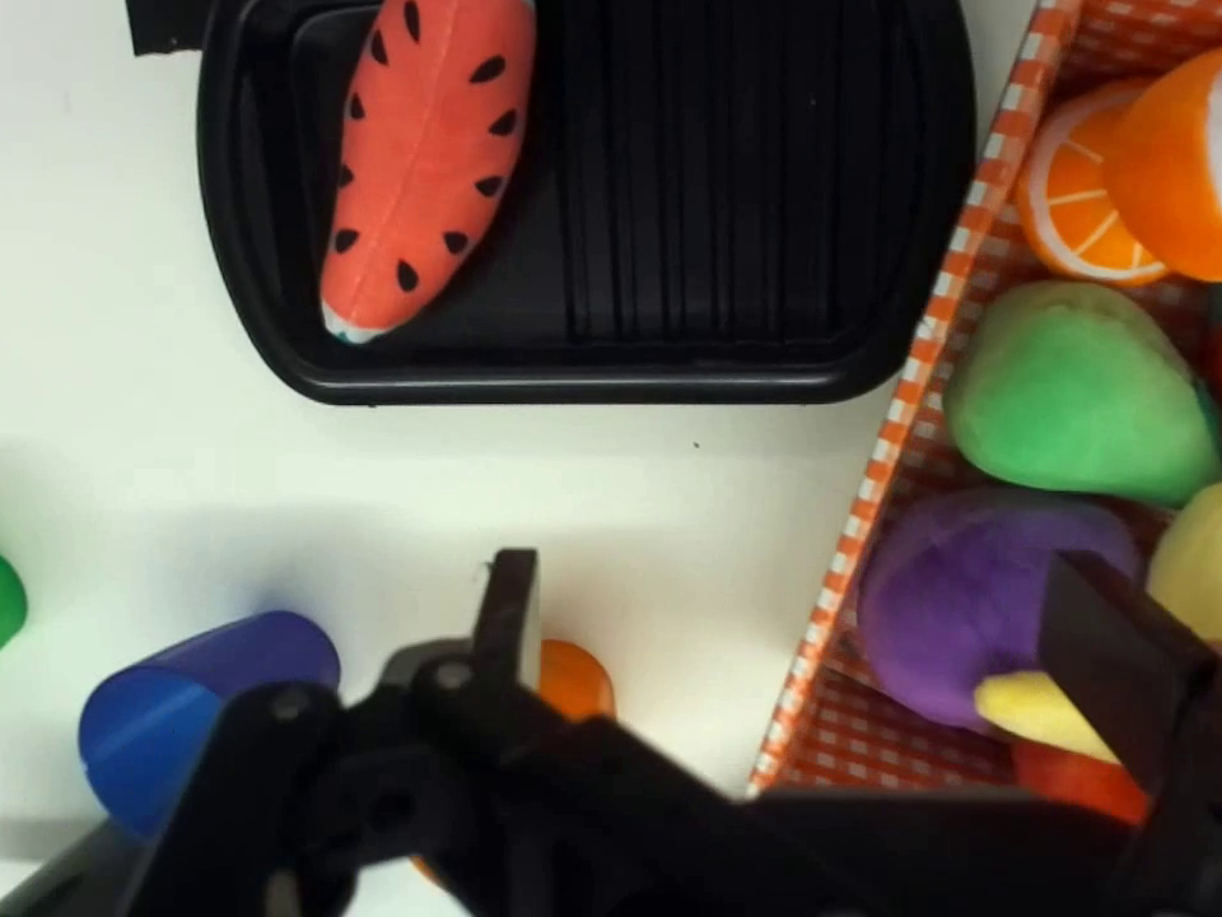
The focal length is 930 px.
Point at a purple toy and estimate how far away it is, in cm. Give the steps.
Position in the image: (950, 609)
Endpoints: (881, 683), (1069, 498)
Apparent size = √((1069 − 881)² + (683 − 498)²) = 264 px
Actual size ≈ 7.9 cm
Distance = focal length × actual size / apparent size = 930 × 7.9 / 264 = 27.8 cm
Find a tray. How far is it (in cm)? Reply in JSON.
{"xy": [700, 269], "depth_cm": 32.7}
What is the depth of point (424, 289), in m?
0.323
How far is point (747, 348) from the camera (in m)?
0.327
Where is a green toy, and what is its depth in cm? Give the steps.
Position in the image: (1080, 409)
Endpoints: (1077, 491), (1105, 288)
Apparent size = √((1105 − 1077)² + (491 − 288)²) = 205 px
Actual size ≈ 5.6 cm
Distance = focal length × actual size / apparent size = 930 × 5.6 / 205 = 25.4 cm
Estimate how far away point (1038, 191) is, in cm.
26.0
